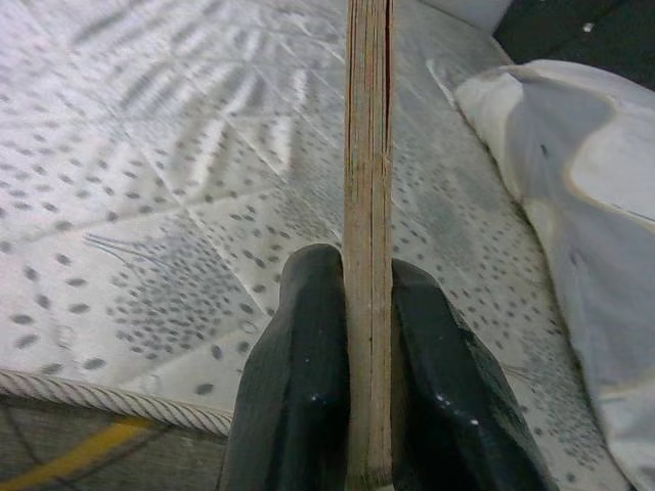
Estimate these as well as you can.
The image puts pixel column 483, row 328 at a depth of 34 centimeters.
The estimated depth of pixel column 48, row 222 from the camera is 24 centimeters.
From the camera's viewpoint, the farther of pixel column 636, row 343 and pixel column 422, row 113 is pixel column 422, row 113.
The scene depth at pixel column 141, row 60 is 40 centimeters.
